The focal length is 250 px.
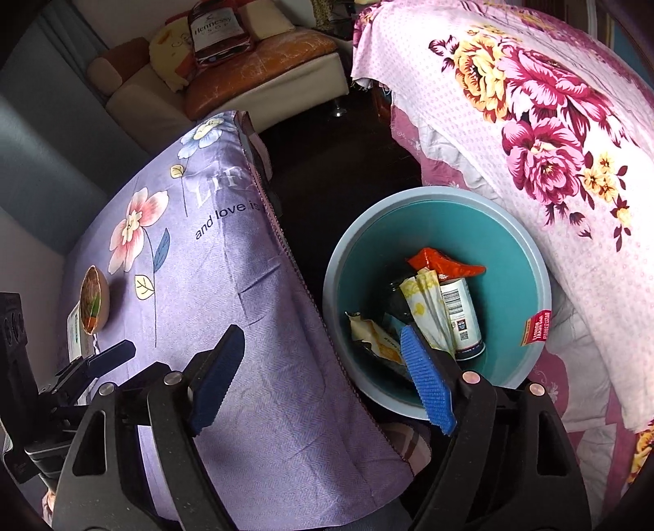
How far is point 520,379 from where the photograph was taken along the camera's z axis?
0.497 feet

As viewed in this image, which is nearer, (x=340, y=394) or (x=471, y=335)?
(x=340, y=394)

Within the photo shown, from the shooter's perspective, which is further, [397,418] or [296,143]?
[296,143]

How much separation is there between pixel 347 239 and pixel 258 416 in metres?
0.19

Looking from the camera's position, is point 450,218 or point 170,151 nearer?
point 450,218

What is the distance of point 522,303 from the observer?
21.4 centimetres

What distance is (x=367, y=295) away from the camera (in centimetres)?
31.5

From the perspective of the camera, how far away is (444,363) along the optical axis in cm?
8.0

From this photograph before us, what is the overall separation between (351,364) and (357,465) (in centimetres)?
9.2

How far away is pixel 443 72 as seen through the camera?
26.6cm

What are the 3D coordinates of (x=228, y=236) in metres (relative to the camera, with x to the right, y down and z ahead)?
(-0.091, -0.026, 0.231)

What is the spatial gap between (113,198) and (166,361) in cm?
44.6

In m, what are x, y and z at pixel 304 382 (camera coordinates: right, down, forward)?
(-0.014, 0.087, 0.168)

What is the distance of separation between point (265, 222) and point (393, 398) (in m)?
0.21

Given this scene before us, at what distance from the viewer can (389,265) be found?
13.09 inches

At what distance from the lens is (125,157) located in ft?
2.05

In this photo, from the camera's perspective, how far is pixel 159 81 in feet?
2.32
